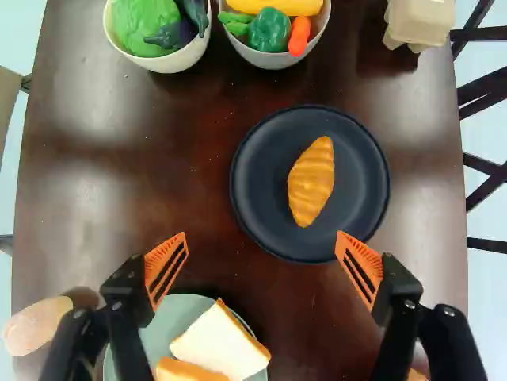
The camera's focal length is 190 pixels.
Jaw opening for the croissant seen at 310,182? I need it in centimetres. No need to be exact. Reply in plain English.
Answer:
The width across the croissant seen at 310,182 works out to 7 centimetres.
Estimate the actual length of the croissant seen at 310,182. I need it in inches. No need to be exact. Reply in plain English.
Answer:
The object referred to as the croissant seen at 310,182 is roughly 5 inches long.
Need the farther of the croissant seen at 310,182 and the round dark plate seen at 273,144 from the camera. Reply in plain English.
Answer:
Given the croissant seen at 310,182 and the round dark plate seen at 273,144, the farther one from the lens is the round dark plate.
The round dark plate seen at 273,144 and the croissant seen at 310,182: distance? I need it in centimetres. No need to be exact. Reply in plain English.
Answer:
The round dark plate seen at 273,144 and the croissant seen at 310,182 are 9 centimetres apart.
